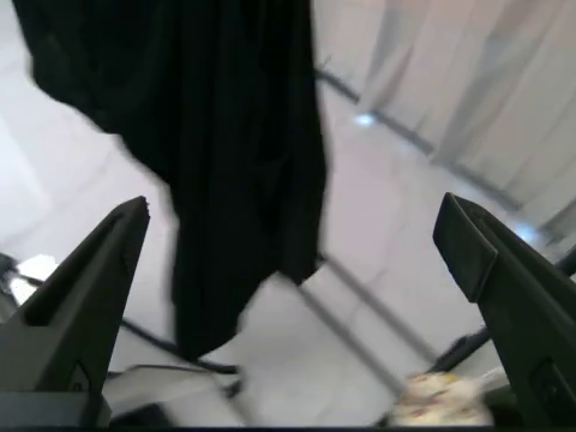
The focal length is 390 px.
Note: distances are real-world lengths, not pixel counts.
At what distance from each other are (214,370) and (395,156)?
109.1cm

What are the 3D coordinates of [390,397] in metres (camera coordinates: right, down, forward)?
(0.264, 0.471, 1.020)

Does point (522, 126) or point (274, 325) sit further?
point (522, 126)

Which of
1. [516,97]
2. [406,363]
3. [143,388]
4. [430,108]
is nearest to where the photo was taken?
[143,388]

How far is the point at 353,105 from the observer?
180.3cm

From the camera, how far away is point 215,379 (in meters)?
0.799

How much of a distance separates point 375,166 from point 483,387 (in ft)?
3.457

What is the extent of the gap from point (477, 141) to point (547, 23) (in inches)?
17.12

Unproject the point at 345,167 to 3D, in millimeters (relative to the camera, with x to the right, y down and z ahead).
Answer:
(220, -190, 1547)

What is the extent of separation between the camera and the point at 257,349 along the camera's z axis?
1.058m

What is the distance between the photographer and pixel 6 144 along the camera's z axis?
56.06 inches

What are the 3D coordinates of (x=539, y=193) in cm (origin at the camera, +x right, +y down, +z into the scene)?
(86.4, -7.6, 138.8)

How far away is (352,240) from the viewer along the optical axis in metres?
1.328

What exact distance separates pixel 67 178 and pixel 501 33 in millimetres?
1532

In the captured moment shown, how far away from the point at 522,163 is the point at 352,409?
103.5 centimetres

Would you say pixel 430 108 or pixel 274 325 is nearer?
pixel 274 325

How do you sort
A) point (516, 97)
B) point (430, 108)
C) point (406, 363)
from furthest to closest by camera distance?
point (430, 108)
point (516, 97)
point (406, 363)

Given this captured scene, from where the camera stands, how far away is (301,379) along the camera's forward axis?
1.024m

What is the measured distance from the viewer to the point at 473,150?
5.009 feet

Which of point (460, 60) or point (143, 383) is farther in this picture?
point (460, 60)

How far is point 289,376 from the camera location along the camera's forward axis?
1025 millimetres

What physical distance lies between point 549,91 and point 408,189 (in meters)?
0.522

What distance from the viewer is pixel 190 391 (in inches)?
29.92
